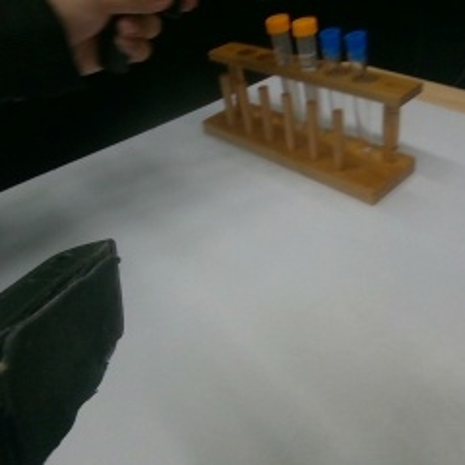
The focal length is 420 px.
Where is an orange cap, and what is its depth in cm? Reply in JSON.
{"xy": [278, 20], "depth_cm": 38.0}
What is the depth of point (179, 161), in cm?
45.2
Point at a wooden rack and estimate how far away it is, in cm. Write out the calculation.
Position in the image: (361, 167)
Edges: (299, 171), (320, 64)
Size in pixels = √((320 − 299)² + (171 − 64)²) = 109 px
Physical size ≈ 9.7 cm
Distance = focal length × physical size ÷ size in pixels = 420 × 9.7 ÷ 109 = 37.4 cm
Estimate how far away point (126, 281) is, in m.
0.32
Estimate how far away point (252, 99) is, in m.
0.53
